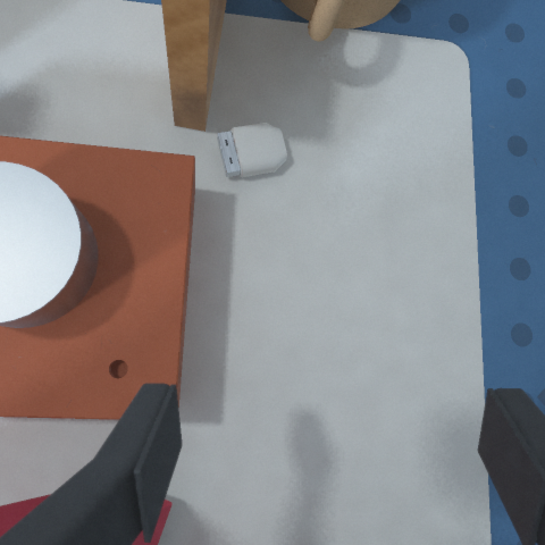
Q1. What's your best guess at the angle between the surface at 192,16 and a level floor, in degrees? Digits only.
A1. 90

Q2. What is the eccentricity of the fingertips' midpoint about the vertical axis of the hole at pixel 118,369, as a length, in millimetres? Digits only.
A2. 55

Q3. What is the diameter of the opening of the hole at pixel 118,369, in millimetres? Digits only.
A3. 6

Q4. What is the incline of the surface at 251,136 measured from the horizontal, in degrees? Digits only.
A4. 0

